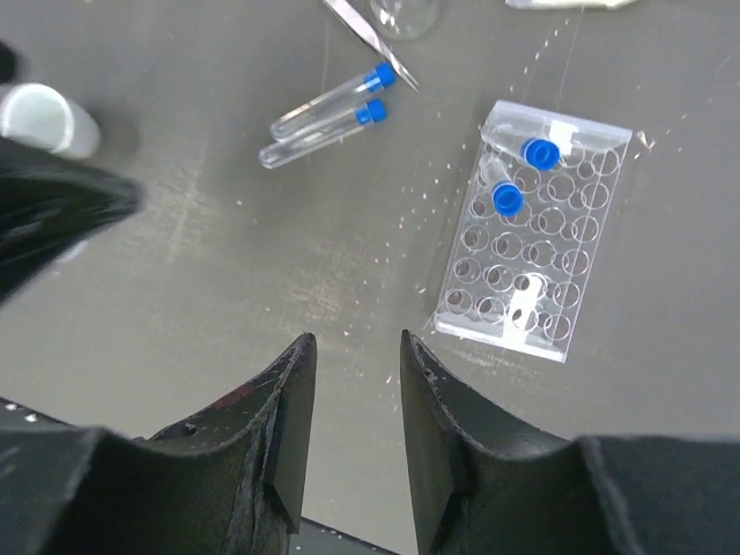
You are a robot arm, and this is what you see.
**Question:** how far is the hand from the tiny white round cup near (39,118) at the finger tips
Spell it out.
**Answer:** twenty-six centimetres

**Question:** Which side would I find the blue cap near (507,195) on relative to my fingers, left or right?
**Answer:** right

**Question:** What's the range from the camera to the blue cap near (507,195)? Spell it out.
**Answer:** twenty-one centimetres

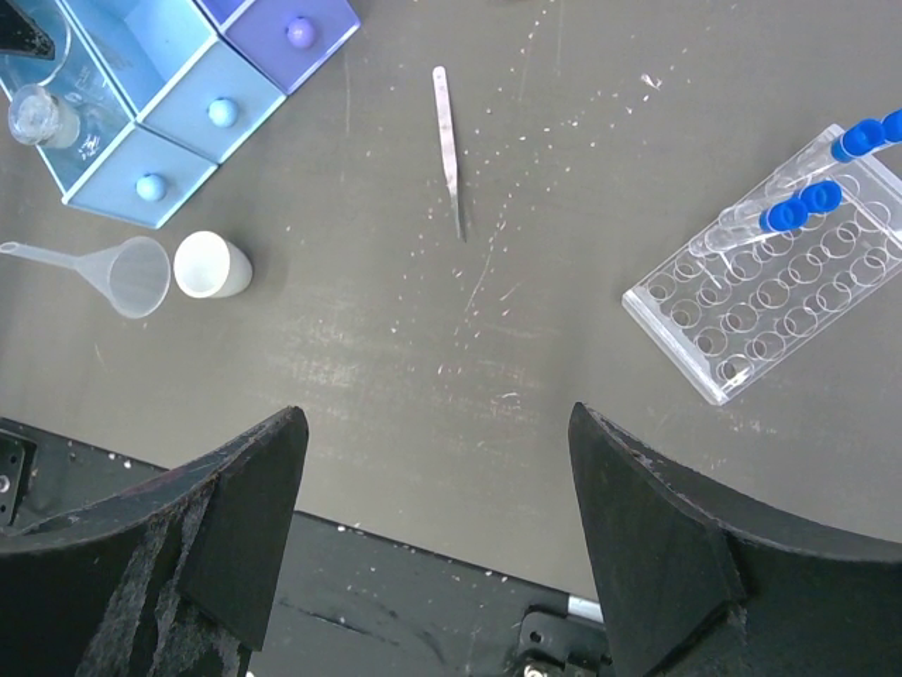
**Question:** how far is the hand from the funnel near (130,274) at the finger tips
Spell it out.
**Answer:** thirty-nine centimetres

**Question:** Which side would I find the small white cup near (212,267) on relative to my fingers, left or right?
**Answer:** left

**Question:** What's the range from the camera to the small white cup near (212,267)? Spell it out.
**Answer:** thirty-seven centimetres

